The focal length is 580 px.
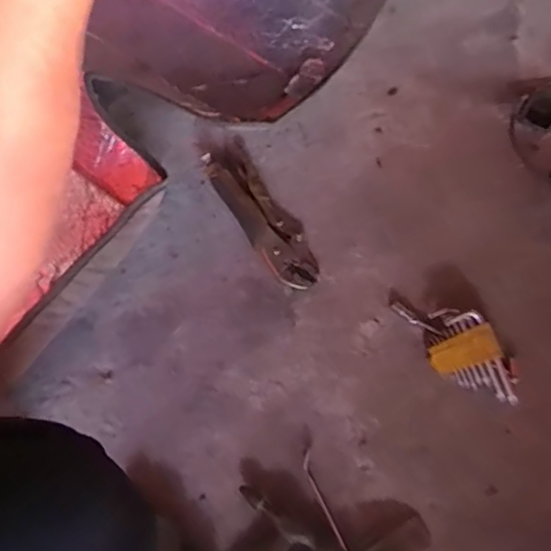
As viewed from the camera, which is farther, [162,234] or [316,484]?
[162,234]

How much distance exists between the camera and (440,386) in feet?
2.17

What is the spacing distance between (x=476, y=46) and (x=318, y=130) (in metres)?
0.27

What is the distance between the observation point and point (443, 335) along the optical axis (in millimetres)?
656

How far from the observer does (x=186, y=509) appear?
0.60 m

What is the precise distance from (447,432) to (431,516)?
120 millimetres

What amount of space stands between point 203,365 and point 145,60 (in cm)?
43.6

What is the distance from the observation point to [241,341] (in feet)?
2.25

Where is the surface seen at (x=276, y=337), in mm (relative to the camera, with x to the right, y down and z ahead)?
(1, 73, 684)

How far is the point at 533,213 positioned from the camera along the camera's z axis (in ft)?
2.43

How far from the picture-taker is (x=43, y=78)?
0.26 m

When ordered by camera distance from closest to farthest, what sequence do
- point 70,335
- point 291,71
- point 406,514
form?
point 406,514, point 70,335, point 291,71

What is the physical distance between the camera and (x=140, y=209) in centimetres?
65.2

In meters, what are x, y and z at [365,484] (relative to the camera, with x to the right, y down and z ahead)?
(0.100, 0.232, 0.641)

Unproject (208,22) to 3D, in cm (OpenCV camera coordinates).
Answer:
(-9.8, -36.6, 83.5)

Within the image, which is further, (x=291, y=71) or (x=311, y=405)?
(x=291, y=71)

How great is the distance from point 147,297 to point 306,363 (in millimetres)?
211

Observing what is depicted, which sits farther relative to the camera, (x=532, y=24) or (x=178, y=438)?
(x=532, y=24)

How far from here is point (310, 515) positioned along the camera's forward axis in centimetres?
60.1

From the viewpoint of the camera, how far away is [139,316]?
699 millimetres

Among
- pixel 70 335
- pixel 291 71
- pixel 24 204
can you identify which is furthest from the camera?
pixel 291 71

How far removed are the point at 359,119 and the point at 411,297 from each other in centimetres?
26.4

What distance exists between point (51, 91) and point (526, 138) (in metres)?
0.68
